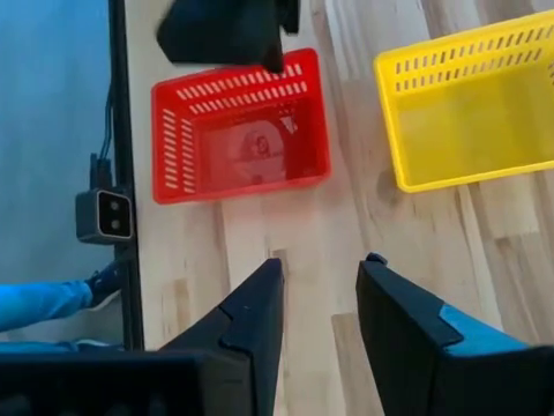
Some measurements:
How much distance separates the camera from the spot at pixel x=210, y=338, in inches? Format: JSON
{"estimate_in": 2.4}

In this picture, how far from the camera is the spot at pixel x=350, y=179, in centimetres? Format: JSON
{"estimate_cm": 33.4}

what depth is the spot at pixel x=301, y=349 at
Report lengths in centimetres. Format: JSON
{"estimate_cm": 32.0}

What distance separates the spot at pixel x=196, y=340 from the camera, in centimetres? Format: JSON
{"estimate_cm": 6.1}

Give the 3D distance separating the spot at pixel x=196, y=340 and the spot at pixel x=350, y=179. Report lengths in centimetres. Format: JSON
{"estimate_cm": 28.8}

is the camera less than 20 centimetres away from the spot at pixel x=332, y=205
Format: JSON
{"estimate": false}

